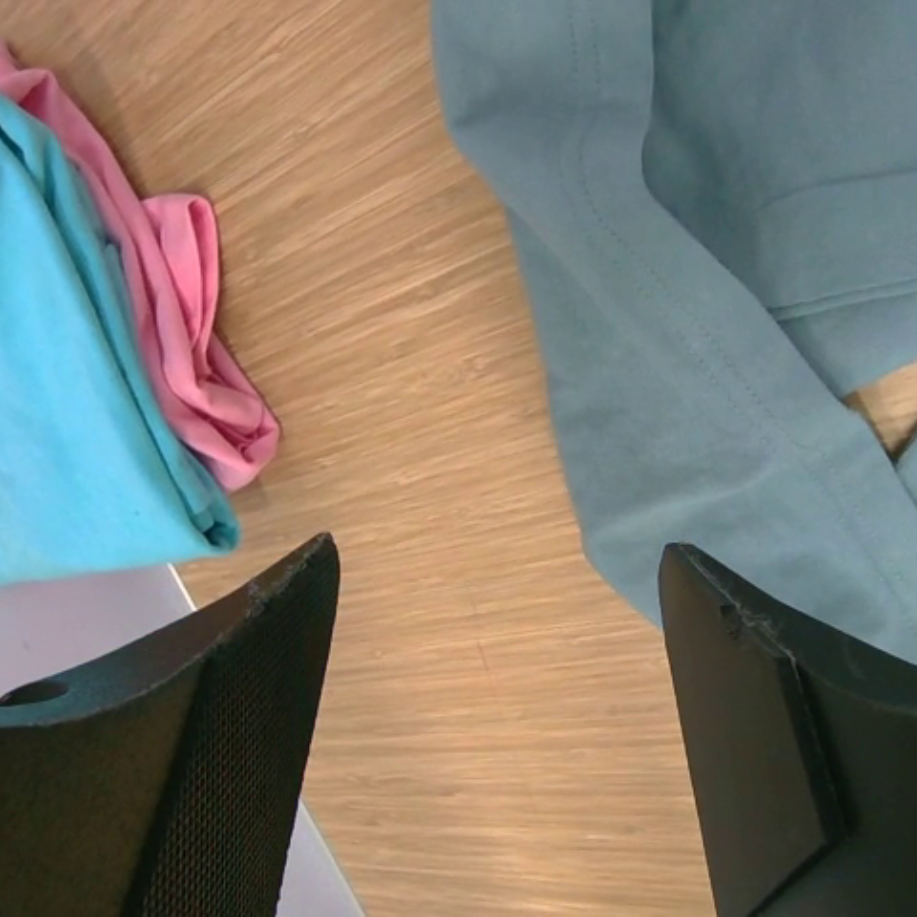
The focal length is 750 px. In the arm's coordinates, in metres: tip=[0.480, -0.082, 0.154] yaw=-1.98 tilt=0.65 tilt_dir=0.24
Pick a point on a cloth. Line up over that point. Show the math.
Cloth: at (165, 234)
Going straight down, the gripper lands at: (653, 404)
Error right in the picture ≈ -0.220 m
Error up in the picture ≈ 0.045 m
Picture right, in the arm's axes = (cos(yaw), sin(yaw)) = (cos(-1.98), sin(-1.98)) = (-0.398, -0.917)
Picture up, in the arm's axes = (-sin(yaw), cos(yaw)) = (0.917, -0.398)
Move = error right × picture right + error up × picture up = -0.220 × (-0.398, -0.917) + 0.045 × (0.917, -0.398) = (0.129, 0.184) m
New position = tip + move = (0.480, -0.082) + (0.129, 0.184) = (0.609, 0.102) m
Distance to move = √(0.129² + 0.184²) = 0.225 m
Lined up before moving (within 0.02 m)? 0.225 ≥ 0.02, so no
